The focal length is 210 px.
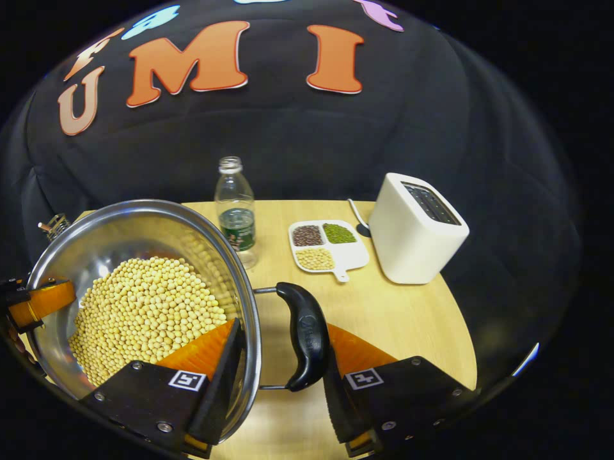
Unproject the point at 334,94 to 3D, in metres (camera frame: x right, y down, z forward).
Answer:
(0.092, -0.407, 0.428)

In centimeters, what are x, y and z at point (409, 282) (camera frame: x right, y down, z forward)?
(20.0, 11.0, 34.4)

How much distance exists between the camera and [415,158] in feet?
1.915

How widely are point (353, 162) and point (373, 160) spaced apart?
0.221ft

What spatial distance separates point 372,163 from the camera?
0.591 m

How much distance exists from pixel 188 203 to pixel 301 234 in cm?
36.2

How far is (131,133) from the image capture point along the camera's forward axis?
1.096 feet

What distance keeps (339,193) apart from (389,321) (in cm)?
47.2

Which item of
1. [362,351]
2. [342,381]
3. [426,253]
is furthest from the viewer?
[426,253]

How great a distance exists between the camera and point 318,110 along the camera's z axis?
46.4 cm

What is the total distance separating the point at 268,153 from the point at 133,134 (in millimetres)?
401

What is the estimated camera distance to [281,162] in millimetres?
555

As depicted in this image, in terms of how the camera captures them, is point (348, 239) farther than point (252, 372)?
Yes

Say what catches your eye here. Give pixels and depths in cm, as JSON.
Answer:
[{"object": "shiny steel pot", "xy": [118, 236], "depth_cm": 14.5}]

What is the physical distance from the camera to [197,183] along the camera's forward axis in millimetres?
533

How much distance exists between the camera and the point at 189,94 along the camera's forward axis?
0.337 metres

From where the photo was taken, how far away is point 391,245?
35.3 cm

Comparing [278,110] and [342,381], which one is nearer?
[342,381]
